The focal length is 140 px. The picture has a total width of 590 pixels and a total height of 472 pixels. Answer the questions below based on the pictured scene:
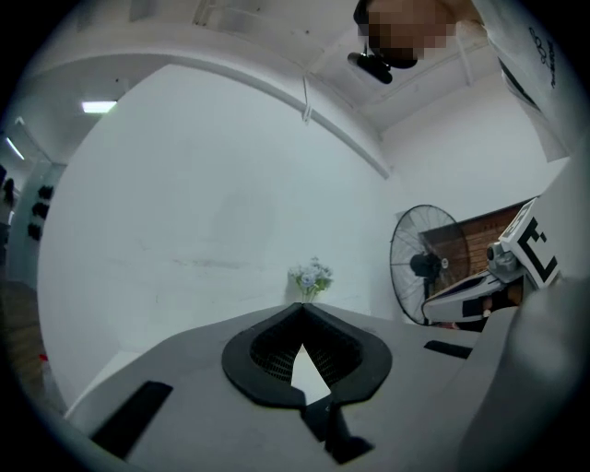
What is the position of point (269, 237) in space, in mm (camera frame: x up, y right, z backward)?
(-9, -99, -489)

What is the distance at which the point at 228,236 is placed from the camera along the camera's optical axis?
41.0 cm

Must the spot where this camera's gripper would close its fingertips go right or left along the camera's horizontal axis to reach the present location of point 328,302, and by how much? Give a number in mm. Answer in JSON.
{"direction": "right", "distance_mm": 126}

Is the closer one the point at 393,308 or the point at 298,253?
the point at 298,253

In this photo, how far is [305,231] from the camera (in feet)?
1.915

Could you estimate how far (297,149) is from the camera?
0.692 meters

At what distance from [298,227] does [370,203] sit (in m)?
0.759

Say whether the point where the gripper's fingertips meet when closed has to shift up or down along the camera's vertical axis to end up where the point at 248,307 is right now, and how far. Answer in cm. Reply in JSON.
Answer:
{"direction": "down", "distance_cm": 17.2}

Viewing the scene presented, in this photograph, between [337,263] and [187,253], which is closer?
[187,253]

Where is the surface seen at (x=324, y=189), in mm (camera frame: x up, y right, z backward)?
(246, 143, -727)

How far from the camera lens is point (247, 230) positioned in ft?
1.474

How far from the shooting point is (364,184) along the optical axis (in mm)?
1054

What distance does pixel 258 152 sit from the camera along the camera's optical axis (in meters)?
0.546

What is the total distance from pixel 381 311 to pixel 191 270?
3.405 feet

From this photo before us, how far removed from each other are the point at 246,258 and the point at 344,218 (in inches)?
22.32

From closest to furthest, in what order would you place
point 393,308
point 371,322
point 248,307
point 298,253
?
point 371,322 < point 248,307 < point 298,253 < point 393,308

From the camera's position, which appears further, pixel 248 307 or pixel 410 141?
pixel 410 141

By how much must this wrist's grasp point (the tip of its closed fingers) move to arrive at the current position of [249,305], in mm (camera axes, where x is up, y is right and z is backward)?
(-166, -157, -282)

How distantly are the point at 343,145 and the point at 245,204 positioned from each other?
1.053 m

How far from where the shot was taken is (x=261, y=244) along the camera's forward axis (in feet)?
1.526

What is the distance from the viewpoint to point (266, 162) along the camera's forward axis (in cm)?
56.0

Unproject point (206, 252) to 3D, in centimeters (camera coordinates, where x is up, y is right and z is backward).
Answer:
(-5.1, -26.8, -36.4)

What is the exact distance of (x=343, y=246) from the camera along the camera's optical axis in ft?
2.292

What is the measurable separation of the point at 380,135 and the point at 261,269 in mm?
2549

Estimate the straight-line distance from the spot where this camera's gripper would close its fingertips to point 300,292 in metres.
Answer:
0.422

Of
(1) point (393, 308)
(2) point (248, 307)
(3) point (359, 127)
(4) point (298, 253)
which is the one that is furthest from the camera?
(3) point (359, 127)

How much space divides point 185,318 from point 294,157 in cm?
78.9
